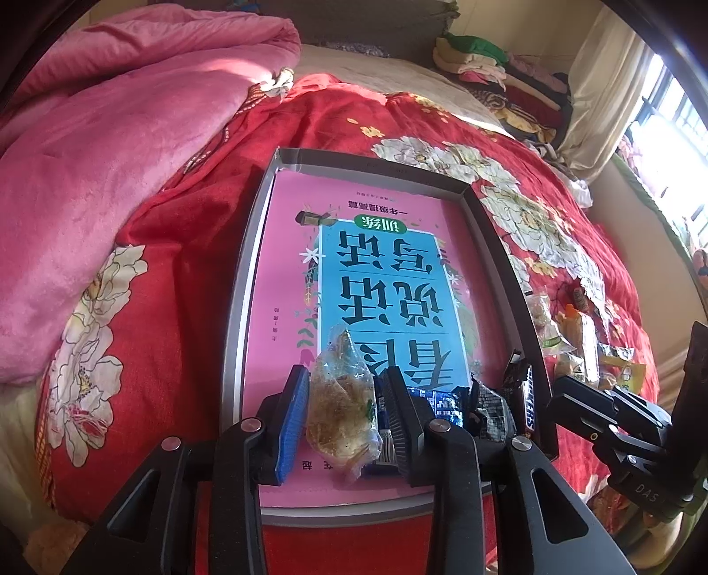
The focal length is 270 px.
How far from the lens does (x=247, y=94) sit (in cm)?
33.0

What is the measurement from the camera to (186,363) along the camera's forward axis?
0.515 feet

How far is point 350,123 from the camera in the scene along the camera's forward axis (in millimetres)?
350

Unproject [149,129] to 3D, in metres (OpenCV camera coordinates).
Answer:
(-0.204, -0.178, 0.181)

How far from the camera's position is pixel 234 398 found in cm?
13.8

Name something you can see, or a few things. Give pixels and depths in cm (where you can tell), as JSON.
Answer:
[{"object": "clear-wrapped crispy snack", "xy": [341, 406]}, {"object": "shallow grey tray", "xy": [247, 274], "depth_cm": 17.8}]

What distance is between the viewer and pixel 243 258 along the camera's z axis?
170mm

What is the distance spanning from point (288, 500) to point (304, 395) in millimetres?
77

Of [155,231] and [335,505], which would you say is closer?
[335,505]

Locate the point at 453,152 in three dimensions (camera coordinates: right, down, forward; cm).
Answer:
(17.9, -25.7, 39.0)

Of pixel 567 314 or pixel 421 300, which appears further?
pixel 567 314

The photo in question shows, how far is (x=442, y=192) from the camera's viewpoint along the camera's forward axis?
0.290 m

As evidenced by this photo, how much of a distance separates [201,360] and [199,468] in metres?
0.111

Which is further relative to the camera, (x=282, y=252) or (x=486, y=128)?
(x=486, y=128)

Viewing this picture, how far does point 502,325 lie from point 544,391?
74 mm

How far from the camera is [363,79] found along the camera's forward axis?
24.75 inches

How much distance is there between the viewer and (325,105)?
37.4cm

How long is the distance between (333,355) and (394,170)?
0.756 ft
